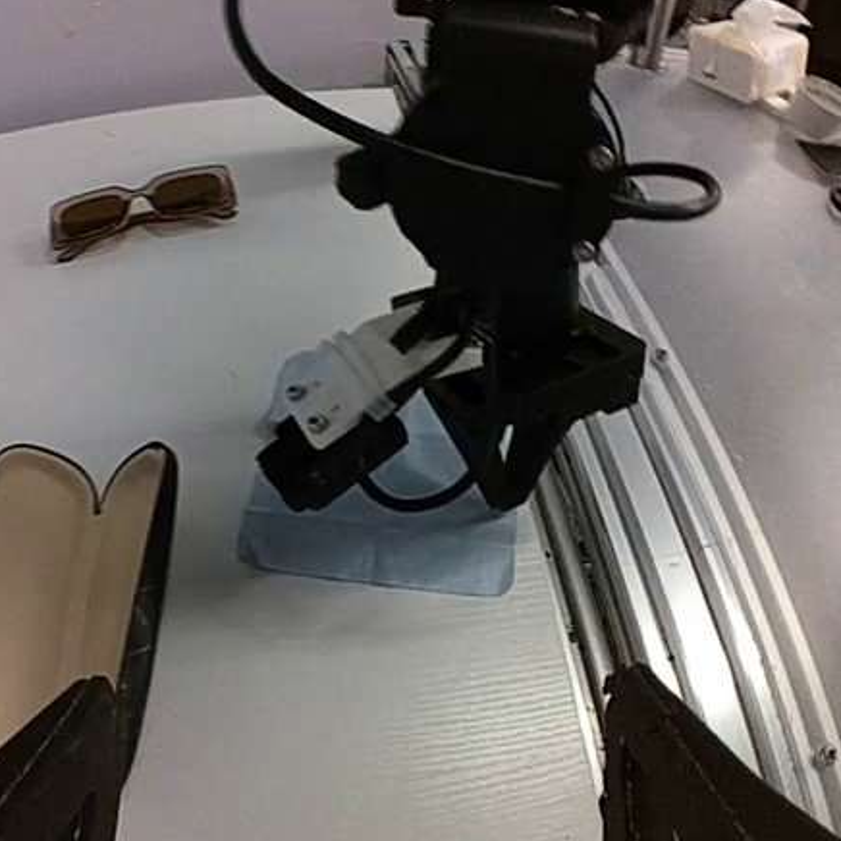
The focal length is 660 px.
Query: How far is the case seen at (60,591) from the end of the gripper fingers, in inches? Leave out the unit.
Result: 9.4
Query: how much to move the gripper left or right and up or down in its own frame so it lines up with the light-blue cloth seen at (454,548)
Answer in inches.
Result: right by 2.1 and down by 4.6
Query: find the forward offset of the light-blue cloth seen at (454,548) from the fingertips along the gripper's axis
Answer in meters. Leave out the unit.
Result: 0.183
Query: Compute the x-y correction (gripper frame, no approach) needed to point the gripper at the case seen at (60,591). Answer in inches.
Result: left by 5.3 and down by 4.9
